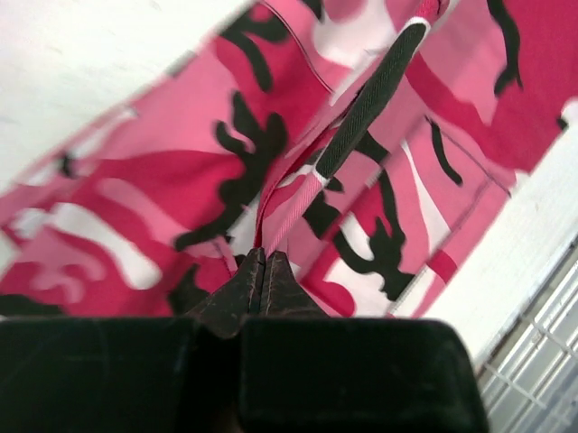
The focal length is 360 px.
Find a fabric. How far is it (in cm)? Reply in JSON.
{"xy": [354, 137], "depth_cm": 14.0}
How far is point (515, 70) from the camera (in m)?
0.258
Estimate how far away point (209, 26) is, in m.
0.232
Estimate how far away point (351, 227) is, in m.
0.257
